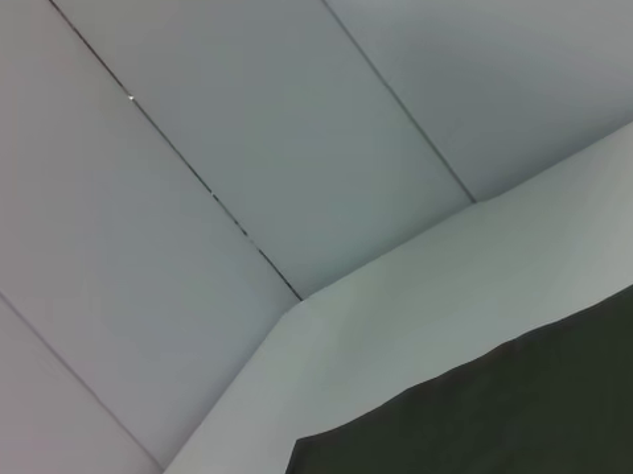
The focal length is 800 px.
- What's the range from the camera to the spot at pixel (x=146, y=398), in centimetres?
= 111.4
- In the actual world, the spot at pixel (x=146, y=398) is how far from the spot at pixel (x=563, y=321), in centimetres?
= 66.7
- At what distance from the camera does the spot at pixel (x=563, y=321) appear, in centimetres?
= 62.8
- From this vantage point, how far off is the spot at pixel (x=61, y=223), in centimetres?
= 112.1
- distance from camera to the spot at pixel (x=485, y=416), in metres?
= 0.588
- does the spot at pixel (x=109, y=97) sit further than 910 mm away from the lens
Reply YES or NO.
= YES
